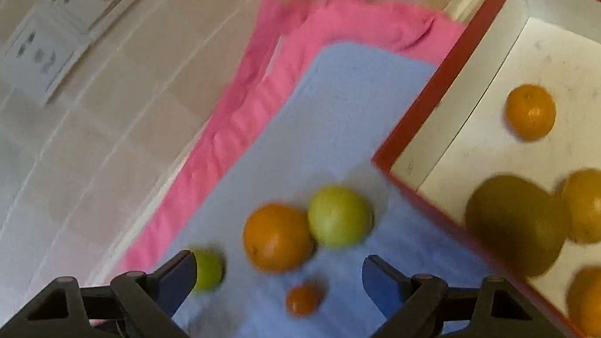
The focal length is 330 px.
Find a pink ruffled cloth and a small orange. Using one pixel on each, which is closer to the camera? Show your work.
Pink ruffled cloth: at (292, 31), depth ≈ 36.6 cm
Small orange: at (304, 299), depth ≈ 22.6 cm
Depths: 22.6 < 36.6
Closer: small orange
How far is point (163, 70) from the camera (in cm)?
34.6
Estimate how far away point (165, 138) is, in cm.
38.5
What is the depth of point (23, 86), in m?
0.260
